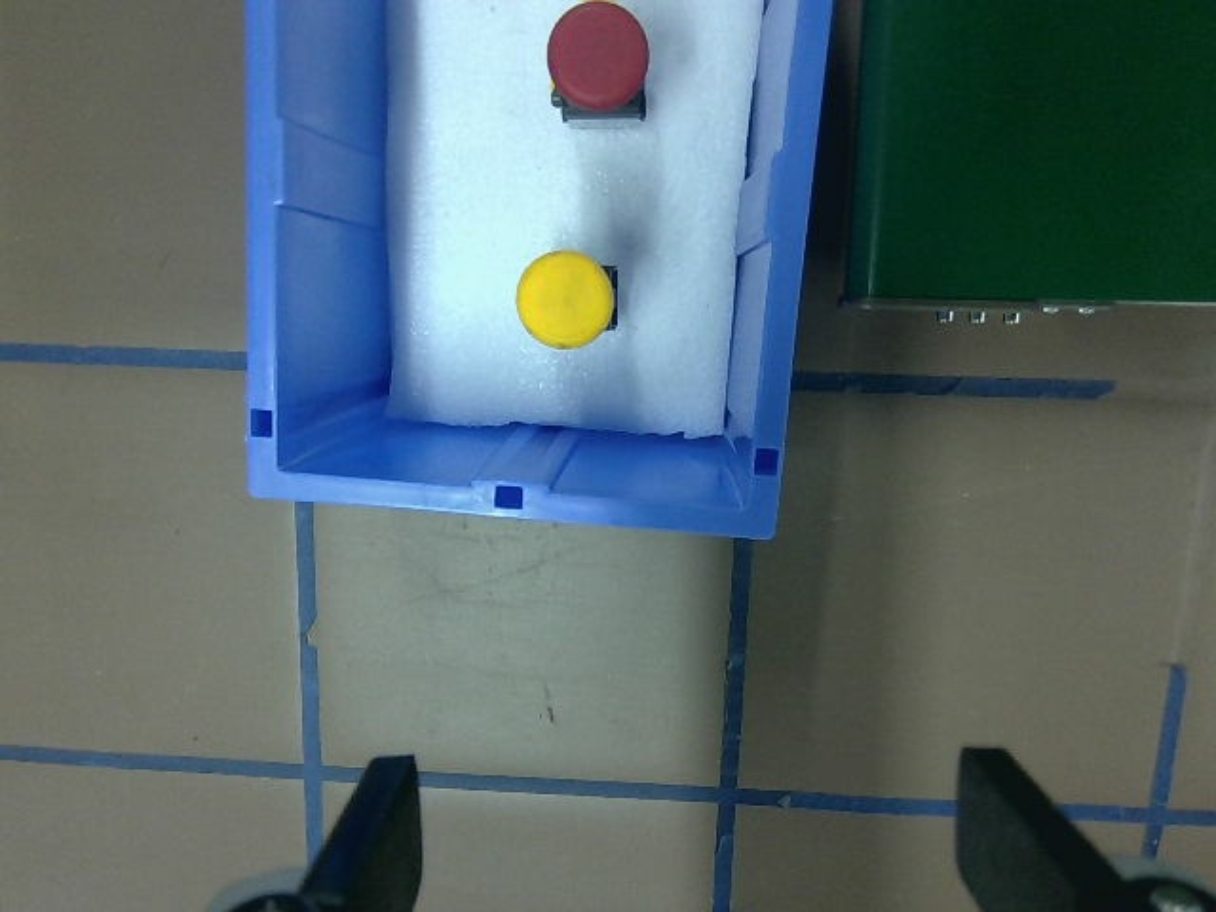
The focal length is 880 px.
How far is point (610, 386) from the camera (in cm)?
42.7
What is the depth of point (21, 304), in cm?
46.7
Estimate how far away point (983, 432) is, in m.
0.457
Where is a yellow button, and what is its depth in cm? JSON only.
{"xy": [563, 299], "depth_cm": 34.4}
